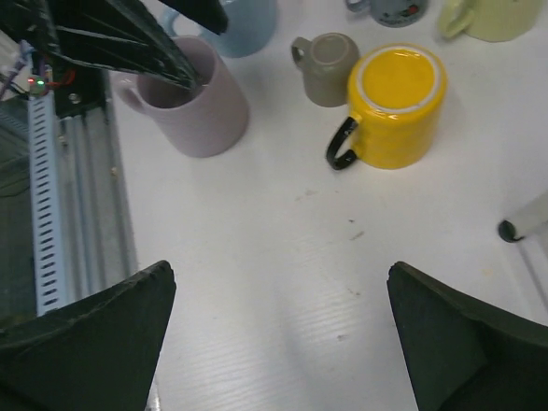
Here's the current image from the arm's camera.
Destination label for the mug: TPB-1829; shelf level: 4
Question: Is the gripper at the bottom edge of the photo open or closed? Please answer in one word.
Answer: Open

Question: Tell me if the tool tip is pointed at the small taupe cup at [326, 65] with no more than 50 mm of miss. Return a boolean.
Answer: false

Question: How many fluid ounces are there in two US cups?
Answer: 16 fluid ounces

Question: hey which is nearer the gripper tips, the yellow mug at [396, 93] or the metal rail at [60, 187]?
Answer: the yellow mug

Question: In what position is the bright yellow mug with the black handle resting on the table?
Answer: Upside down

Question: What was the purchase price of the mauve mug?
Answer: Cannot be determined from the photo

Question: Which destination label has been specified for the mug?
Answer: The destination label for the mug is TPB-1829.

